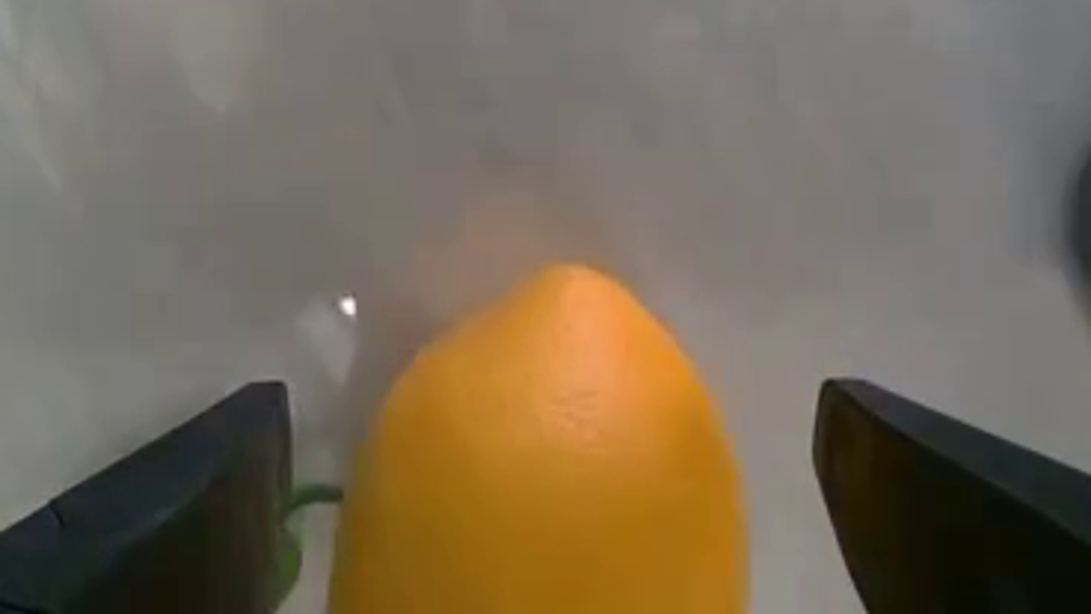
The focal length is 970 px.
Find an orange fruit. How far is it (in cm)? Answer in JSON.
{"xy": [535, 523], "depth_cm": 11.6}
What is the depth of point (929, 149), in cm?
16.0
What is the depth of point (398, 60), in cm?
14.6
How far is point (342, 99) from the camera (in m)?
0.147
